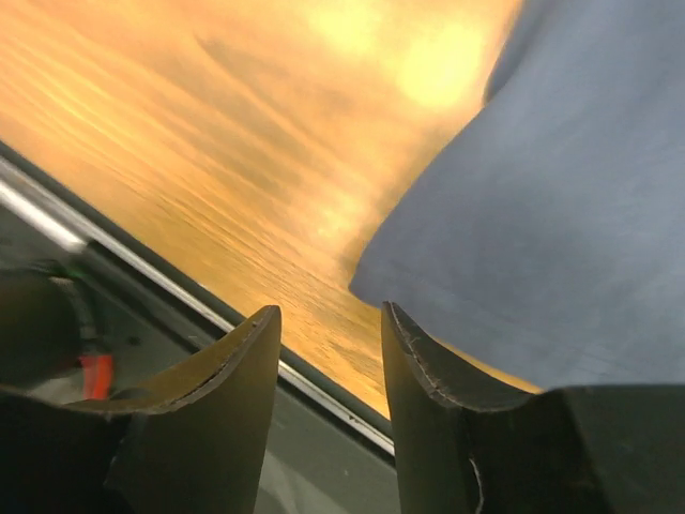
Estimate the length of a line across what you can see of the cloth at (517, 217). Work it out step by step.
True size ≈ 14.9 cm
Edges: (517, 21), (517, 375)
Size in pixels = 375 − 21 = 354 px
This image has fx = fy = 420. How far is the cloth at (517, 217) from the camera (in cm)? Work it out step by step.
Depth = focal length × true size / size in pixels = 420 × 14.9 / 354 = 17.7 cm
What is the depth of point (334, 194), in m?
0.198
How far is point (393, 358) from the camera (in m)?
0.124
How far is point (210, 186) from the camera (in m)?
0.214
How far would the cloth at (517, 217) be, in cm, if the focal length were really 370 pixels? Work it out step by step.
Depth = focal length × true size / size in pixels = 370 × 14.9 / 354 = 15.6 cm
